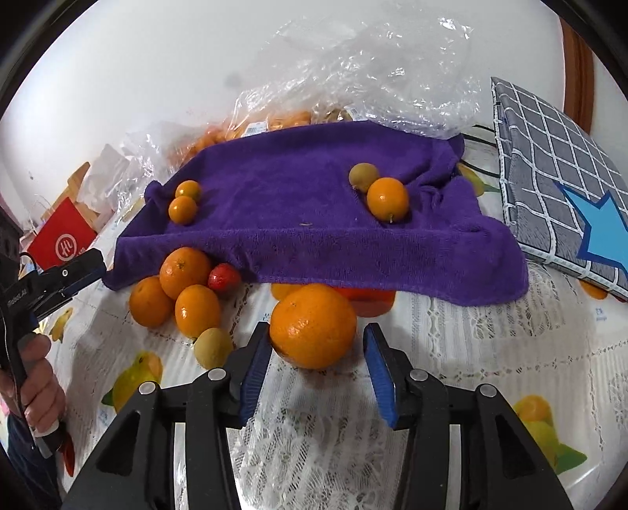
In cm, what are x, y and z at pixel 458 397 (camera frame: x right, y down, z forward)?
(4.5, 4.2, 6.1)

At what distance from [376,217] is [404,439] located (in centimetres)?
14.4

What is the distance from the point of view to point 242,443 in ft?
0.320

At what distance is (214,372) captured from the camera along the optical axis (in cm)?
7.4

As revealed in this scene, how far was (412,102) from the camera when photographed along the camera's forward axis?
23.2 cm

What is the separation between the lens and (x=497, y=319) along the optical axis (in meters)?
0.113

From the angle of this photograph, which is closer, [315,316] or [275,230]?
[315,316]

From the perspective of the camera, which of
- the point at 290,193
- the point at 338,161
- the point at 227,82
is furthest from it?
the point at 227,82

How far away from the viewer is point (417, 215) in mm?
162

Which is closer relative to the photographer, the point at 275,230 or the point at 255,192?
the point at 275,230

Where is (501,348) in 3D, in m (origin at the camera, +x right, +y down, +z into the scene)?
(0.102, 0.045, 0.101)

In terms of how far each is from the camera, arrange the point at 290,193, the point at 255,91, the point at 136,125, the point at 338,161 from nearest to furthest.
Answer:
the point at 290,193, the point at 338,161, the point at 255,91, the point at 136,125

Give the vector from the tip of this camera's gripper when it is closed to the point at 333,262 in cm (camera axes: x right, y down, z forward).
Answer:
(0.8, -3.9, 1.2)

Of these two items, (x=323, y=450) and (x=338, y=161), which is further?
(x=338, y=161)

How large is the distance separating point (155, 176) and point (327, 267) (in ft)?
1.299

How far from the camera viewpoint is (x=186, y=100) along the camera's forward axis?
1.341ft

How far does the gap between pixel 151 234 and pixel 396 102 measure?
33.6 cm

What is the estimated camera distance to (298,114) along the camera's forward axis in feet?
1.094

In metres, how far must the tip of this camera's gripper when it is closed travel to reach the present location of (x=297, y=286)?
0.041

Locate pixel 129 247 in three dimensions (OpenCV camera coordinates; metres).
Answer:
(-0.190, -0.020, 0.188)

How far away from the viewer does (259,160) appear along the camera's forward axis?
299mm

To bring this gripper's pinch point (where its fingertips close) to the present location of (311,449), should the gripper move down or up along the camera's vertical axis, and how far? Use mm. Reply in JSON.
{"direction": "down", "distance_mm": 51}

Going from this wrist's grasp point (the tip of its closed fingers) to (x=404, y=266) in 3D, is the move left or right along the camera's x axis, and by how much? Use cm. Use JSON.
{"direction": "right", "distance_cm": 4.6}

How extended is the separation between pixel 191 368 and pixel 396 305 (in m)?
0.136

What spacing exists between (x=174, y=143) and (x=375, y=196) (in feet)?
1.314

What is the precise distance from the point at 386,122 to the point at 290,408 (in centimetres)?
28.5

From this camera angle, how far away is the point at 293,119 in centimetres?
33.0
